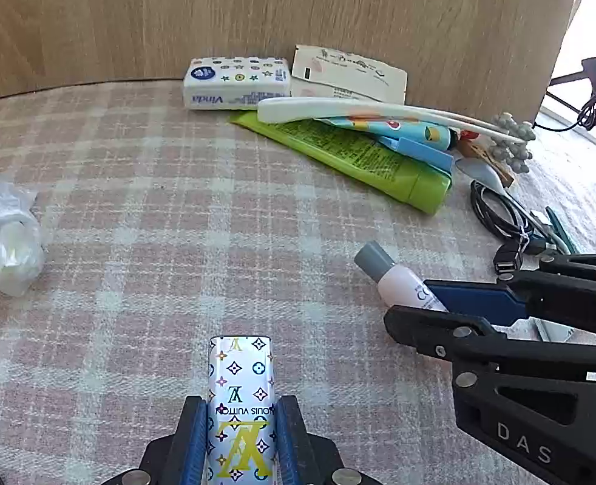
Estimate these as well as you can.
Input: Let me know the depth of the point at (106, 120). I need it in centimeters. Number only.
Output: 22.8
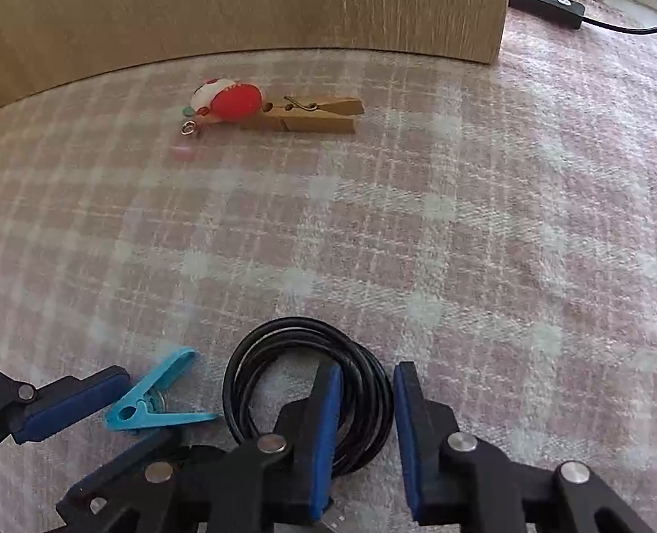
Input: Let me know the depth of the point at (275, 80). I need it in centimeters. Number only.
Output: 17.4
